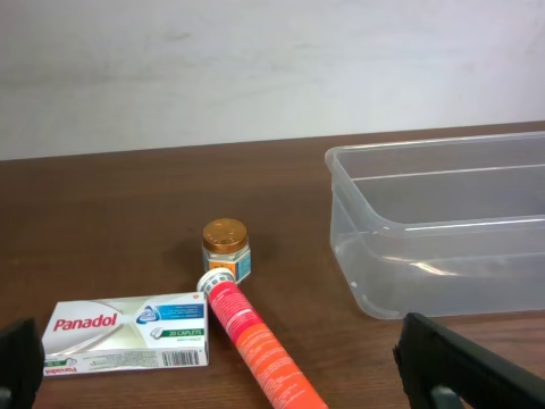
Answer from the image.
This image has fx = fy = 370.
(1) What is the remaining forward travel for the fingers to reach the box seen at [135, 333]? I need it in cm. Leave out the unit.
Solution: 12.7
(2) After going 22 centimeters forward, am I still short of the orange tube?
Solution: No.
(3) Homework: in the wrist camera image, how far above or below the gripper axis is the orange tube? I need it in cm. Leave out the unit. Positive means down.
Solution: 12.5
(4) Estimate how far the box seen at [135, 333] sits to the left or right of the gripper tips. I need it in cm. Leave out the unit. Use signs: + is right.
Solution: -6.2
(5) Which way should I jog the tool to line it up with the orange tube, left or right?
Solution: right
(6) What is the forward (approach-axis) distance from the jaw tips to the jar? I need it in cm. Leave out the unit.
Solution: 19.8
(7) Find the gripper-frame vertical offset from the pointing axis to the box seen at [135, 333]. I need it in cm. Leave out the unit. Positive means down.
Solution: 12.7
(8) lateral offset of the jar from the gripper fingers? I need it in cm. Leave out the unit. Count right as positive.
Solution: 0.4
